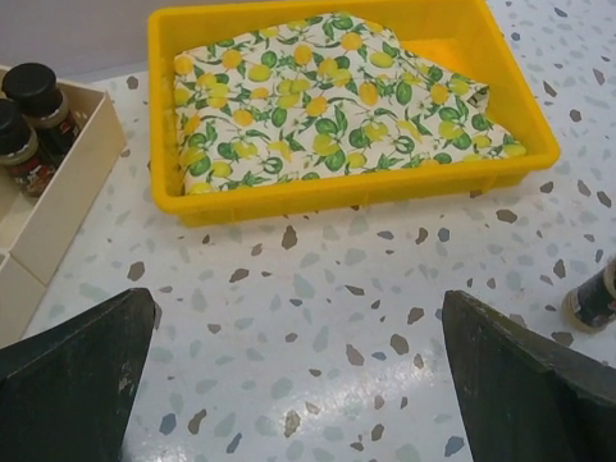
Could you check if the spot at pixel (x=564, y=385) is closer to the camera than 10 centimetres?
Yep
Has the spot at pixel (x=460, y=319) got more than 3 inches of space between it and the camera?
Yep
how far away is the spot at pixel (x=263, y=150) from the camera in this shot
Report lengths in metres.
0.492 metres
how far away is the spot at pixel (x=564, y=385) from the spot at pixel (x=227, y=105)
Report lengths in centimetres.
47.3 centimetres
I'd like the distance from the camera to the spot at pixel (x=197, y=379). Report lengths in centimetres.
40.8 centimetres
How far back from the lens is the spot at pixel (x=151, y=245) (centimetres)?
46.2 centimetres
